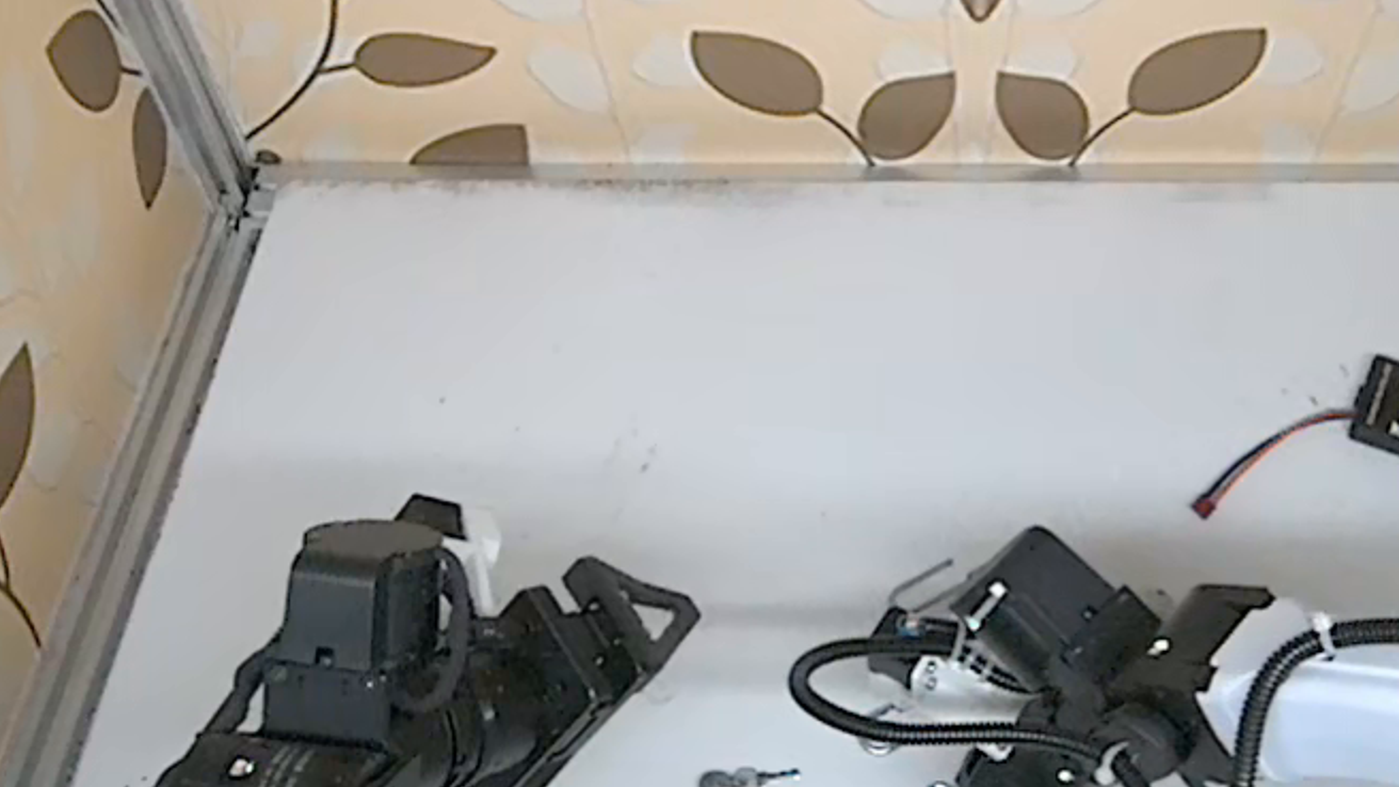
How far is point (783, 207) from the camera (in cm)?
122.4
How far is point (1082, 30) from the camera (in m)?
1.165
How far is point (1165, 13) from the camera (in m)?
1.150
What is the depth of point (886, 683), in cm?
84.3
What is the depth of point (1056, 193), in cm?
123.4
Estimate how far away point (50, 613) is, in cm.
103.7
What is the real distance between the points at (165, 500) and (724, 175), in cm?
46.8
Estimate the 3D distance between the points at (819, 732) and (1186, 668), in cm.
16.9
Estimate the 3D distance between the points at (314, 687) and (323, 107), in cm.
71.3
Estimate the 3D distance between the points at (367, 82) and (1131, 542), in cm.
66.9
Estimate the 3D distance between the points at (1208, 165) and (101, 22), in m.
0.834
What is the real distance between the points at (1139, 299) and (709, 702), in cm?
44.8
